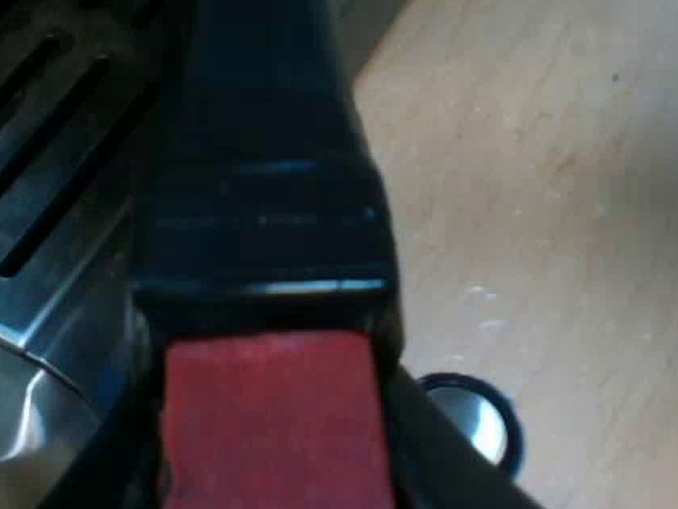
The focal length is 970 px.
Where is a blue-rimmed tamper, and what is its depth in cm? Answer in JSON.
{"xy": [476, 419], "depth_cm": 17.9}
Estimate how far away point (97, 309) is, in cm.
20.8
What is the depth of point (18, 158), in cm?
23.1
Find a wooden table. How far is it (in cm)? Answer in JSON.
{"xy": [567, 140], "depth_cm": 30.7}
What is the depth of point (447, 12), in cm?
34.1
